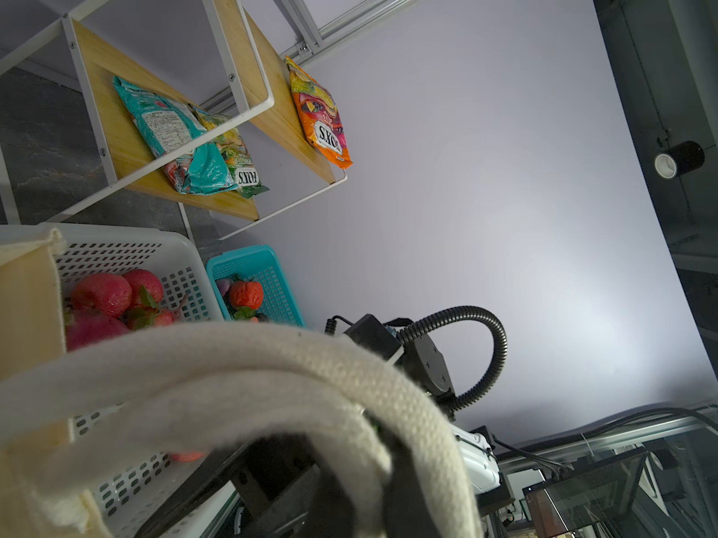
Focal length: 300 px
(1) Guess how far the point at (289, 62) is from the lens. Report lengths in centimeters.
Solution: It's about 49.0 cm away.
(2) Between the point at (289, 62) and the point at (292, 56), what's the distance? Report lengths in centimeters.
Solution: It comes to 24.3 cm.
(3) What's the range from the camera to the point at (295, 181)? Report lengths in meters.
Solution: Around 0.765 m.
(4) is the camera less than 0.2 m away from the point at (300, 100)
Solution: no
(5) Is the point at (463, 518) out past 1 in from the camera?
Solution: yes
